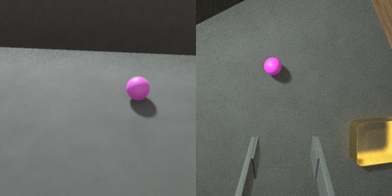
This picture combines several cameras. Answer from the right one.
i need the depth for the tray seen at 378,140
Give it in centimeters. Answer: Around 49.5 cm
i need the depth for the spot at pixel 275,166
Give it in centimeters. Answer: Around 43.5 cm
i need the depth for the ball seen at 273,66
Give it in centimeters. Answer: Around 36.6 cm
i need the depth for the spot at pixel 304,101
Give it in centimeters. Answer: Around 43.5 cm
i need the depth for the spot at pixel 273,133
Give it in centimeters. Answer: Around 42.5 cm
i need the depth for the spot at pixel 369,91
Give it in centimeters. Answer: Around 47.6 cm
